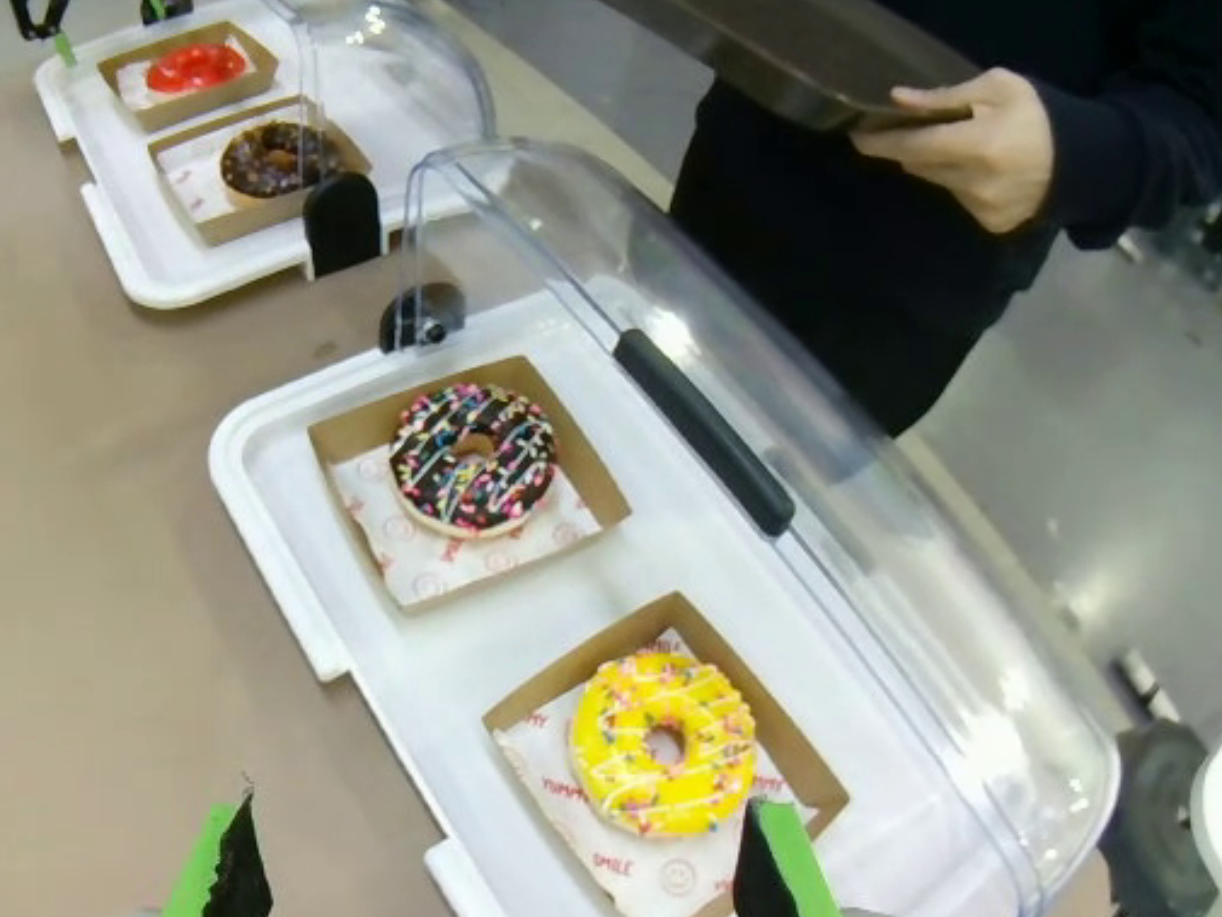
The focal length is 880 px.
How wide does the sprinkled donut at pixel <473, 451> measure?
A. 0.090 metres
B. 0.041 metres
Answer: A. 0.090 metres
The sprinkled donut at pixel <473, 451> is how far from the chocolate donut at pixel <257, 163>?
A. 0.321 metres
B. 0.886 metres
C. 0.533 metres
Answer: A. 0.321 metres
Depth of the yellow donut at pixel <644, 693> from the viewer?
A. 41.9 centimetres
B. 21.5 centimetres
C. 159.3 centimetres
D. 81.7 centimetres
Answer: A. 41.9 centimetres
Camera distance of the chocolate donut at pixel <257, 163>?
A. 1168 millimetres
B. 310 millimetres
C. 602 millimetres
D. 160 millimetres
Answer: C. 602 millimetres
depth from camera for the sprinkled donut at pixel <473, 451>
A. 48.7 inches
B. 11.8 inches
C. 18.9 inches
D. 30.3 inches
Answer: C. 18.9 inches
